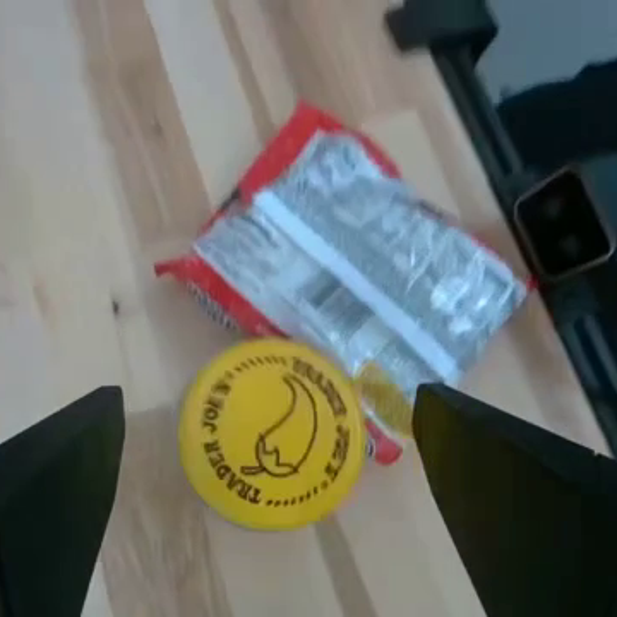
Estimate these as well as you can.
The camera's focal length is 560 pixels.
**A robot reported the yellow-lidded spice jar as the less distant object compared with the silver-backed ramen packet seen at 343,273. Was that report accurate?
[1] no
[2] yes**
2

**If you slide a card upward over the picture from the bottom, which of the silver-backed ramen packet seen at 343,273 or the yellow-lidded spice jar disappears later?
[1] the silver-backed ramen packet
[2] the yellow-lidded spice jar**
1

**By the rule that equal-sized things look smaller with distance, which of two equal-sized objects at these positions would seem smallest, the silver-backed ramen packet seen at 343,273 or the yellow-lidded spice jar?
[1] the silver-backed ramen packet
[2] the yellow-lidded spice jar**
1

